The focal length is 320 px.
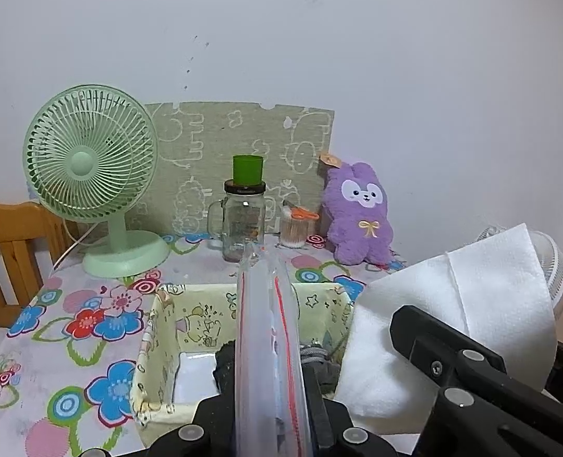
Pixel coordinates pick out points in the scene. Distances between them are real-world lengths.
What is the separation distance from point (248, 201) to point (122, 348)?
30.9cm

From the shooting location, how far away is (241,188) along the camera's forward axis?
529mm

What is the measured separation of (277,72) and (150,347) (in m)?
0.561

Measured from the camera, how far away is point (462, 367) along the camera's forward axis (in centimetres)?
7.0

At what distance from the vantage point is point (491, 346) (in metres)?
0.091

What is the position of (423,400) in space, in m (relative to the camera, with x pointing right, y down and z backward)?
(0.058, 0.066, -0.106)

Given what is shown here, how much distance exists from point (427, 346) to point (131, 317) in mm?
410

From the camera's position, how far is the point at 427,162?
2.364ft

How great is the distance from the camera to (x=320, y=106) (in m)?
0.637

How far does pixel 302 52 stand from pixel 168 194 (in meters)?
0.404

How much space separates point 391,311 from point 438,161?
28.23 inches

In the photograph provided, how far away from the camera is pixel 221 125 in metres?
0.619

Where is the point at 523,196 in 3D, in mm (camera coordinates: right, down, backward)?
(767, -143, -811)

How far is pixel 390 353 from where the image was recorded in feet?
0.409

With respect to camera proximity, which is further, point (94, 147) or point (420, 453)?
point (94, 147)

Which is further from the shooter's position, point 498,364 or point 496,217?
point 496,217

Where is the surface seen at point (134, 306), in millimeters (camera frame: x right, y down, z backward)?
(-214, 107, -422)

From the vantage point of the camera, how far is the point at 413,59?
619 mm

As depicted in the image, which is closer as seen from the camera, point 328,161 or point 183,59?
point 183,59

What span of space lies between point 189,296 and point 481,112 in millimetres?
824

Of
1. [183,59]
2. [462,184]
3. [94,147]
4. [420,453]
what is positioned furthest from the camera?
[462,184]

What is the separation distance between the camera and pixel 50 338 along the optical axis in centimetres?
33.3

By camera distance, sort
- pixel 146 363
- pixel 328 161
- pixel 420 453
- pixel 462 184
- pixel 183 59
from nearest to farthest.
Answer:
1. pixel 420 453
2. pixel 146 363
3. pixel 183 59
4. pixel 328 161
5. pixel 462 184
